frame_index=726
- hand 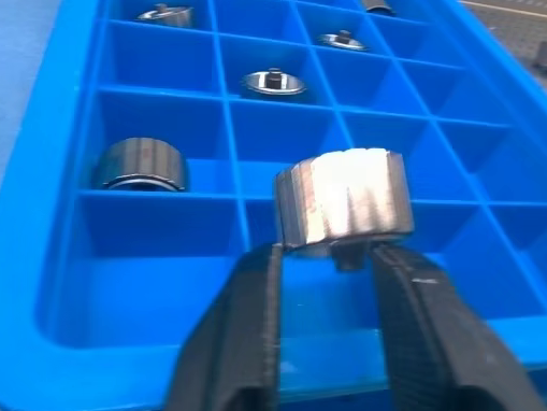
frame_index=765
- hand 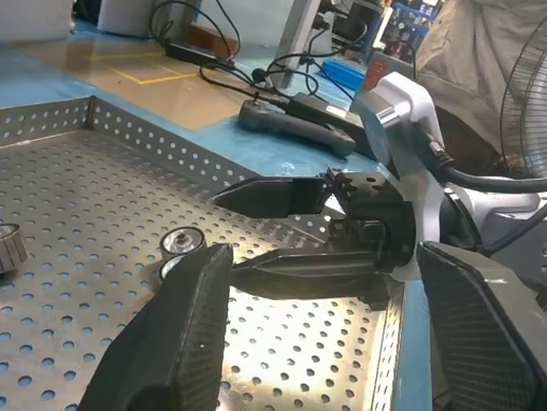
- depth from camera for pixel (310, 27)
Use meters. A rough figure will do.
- 0.91 metres
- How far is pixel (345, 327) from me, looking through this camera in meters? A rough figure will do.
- 0.32 metres
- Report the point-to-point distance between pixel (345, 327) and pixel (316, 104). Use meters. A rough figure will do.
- 0.55 metres
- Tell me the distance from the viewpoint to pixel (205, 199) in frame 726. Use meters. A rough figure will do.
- 0.14 metres
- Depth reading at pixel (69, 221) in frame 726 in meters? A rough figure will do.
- 0.11 metres
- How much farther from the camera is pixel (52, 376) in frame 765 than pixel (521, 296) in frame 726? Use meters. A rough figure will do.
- 0.07 metres
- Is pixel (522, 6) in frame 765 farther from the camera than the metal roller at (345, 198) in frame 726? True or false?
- true
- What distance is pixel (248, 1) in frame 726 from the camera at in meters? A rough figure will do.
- 0.24 metres
